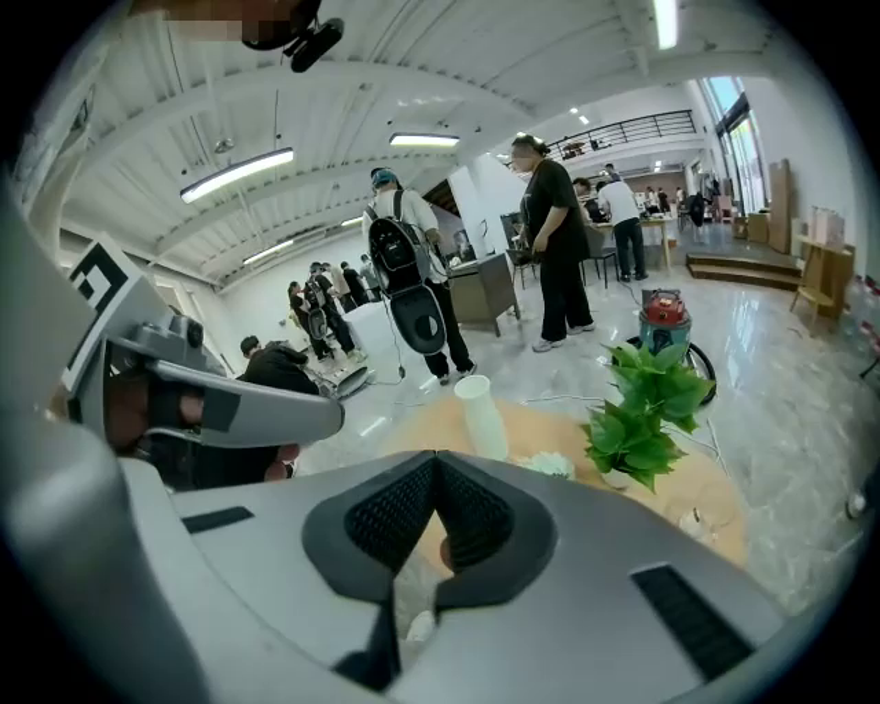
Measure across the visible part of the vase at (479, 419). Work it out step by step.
Actual span ≈ 8.8 cm
Opposite edges: (464, 424), (500, 413)
Span in the image = sqrt((500 - 464)^2 + (424 - 413)^2) = 38 px
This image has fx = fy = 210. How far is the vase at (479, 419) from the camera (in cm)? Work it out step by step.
Depth = focal length * actual span / span in the image = 210 * 8.8 / 38 = 48.6 cm
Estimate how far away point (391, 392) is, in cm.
197.4
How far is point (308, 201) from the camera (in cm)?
308.1
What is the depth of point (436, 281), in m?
1.353
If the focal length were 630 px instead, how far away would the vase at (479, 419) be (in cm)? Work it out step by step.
Depth = focal length * actual span / span in the image = 630 * 8.8 / 38 = 145.9 cm
